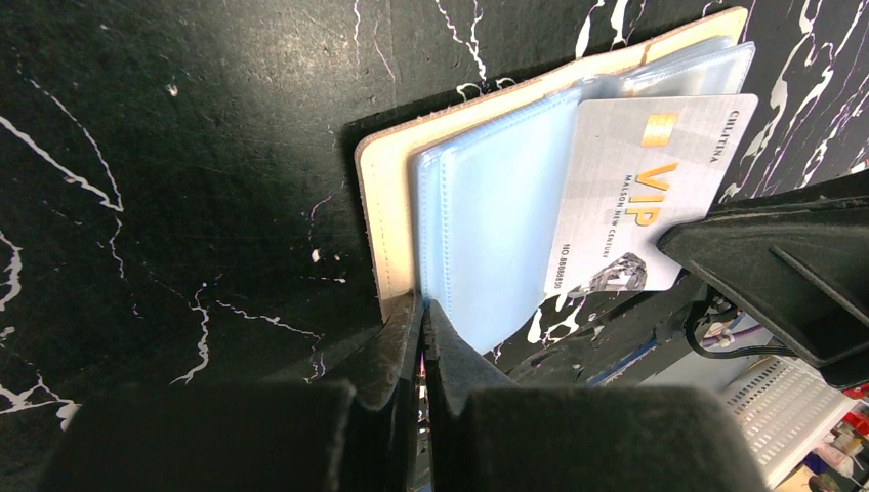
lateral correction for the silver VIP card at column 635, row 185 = right
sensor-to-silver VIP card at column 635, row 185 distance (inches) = 6
